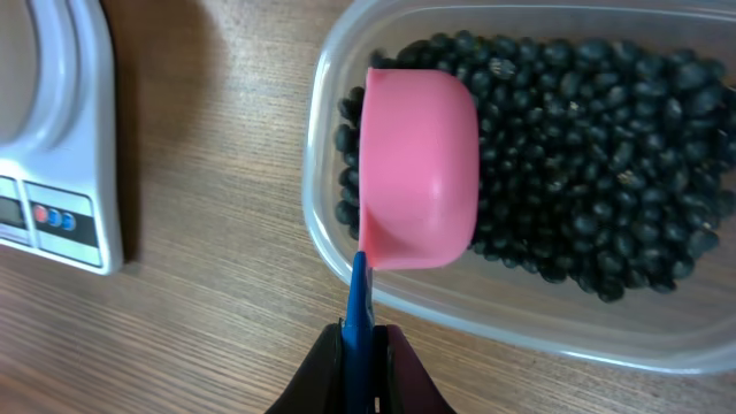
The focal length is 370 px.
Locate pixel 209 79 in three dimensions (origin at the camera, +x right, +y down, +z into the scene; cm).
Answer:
(-9.6, -7.8, 23.0)

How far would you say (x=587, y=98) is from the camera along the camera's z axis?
0.13m

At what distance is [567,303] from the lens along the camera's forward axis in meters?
0.19

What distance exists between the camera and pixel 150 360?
0.29 meters

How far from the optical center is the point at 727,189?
131 millimetres

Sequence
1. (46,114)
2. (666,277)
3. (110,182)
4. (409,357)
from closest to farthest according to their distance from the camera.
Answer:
(409,357)
(666,277)
(46,114)
(110,182)

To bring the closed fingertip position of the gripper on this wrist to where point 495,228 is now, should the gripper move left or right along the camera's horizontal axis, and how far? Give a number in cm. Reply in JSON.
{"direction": "right", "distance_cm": 5.3}

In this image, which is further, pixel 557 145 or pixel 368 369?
pixel 557 145

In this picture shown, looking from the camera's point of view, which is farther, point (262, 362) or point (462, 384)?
point (262, 362)

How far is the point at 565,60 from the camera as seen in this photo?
12.9 cm

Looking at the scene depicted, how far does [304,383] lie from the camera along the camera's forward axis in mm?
64

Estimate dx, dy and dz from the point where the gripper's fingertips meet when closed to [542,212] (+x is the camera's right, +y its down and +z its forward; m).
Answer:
(0.069, -0.033, 0.050)

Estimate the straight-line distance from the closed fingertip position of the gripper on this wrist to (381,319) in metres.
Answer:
0.13

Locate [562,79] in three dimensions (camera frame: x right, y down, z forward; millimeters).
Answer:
(70, -44, 130)

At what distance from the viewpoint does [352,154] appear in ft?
0.46

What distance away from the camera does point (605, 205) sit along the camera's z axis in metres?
0.14

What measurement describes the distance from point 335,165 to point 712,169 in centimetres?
13.1

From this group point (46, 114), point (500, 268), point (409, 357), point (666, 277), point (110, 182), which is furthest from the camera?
point (110, 182)

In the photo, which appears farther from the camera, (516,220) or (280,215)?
(280,215)

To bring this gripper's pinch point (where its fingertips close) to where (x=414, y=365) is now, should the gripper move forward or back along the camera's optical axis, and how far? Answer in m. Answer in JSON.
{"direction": "back", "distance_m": 0.024}

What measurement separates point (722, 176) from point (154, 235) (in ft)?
1.03

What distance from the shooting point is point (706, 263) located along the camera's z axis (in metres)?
0.17

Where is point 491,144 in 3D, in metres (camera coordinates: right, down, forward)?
(0.048, -0.023, 0.141)

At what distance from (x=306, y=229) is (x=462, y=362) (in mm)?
120

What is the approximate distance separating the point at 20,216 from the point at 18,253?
0.209ft
